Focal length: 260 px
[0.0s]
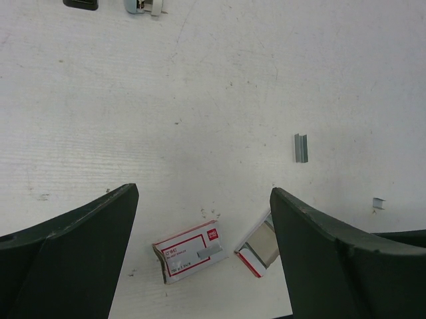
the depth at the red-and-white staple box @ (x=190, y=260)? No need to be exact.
0.25 metres
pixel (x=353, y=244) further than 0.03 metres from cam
yep
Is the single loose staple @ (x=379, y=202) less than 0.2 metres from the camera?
nope
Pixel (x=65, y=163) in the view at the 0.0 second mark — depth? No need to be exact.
0.24 metres
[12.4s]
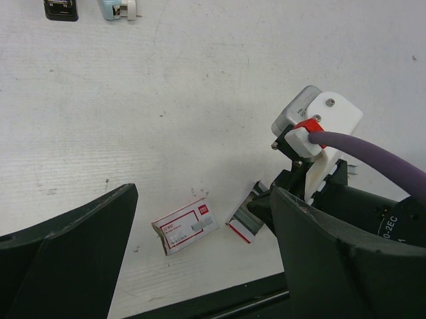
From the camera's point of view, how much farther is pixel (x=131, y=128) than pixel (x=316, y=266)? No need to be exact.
0.21 metres
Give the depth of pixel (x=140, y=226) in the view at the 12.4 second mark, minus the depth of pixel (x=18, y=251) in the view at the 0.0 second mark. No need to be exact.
0.22 metres
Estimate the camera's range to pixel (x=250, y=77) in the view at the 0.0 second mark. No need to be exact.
0.32 metres
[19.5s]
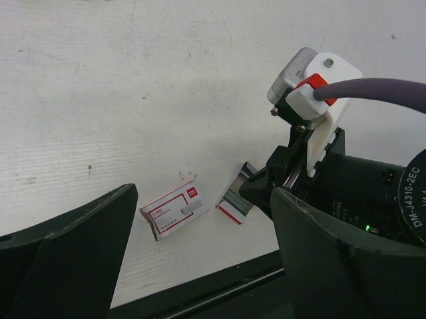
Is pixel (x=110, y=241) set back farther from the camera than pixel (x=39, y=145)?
nope
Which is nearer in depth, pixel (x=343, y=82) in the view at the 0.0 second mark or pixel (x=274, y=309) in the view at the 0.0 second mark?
pixel (x=274, y=309) in the view at the 0.0 second mark
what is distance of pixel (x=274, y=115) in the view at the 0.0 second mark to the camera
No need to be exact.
0.32 metres
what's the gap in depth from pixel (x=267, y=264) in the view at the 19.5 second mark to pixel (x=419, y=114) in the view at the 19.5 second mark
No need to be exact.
0.18 metres
